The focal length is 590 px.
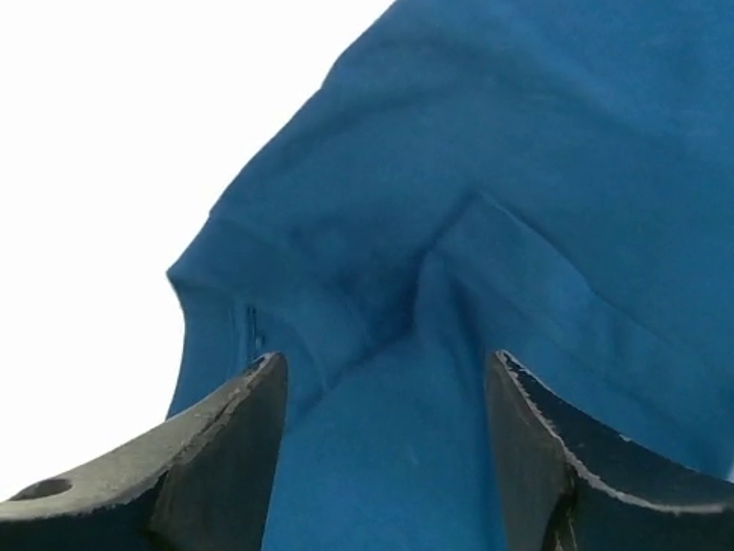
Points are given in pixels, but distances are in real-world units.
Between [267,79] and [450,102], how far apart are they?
6.3 cm

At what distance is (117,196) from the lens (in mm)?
215

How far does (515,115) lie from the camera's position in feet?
0.65

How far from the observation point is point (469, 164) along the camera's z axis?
7.93 inches

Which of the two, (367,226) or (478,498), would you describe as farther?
(478,498)

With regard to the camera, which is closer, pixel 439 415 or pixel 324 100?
pixel 324 100

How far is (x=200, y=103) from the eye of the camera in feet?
0.67

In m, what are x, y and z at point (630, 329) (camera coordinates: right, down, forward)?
(0.099, 0.020, 0.215)

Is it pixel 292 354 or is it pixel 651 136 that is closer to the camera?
pixel 651 136

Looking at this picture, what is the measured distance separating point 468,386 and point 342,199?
86 mm

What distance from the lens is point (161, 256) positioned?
8.63 inches

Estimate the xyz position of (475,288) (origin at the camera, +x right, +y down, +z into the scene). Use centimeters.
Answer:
(4.0, 0.5, 21.4)

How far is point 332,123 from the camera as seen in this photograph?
0.20 m

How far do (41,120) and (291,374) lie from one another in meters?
0.12

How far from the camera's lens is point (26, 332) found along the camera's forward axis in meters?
0.23

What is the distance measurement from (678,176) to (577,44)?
0.06 meters

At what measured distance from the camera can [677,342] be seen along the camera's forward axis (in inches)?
8.47

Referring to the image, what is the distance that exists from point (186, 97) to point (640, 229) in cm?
16.6

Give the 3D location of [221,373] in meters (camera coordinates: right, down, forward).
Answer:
(-0.054, 0.036, 0.227)

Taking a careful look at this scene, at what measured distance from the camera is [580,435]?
91 millimetres

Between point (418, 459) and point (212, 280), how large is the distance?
103 millimetres
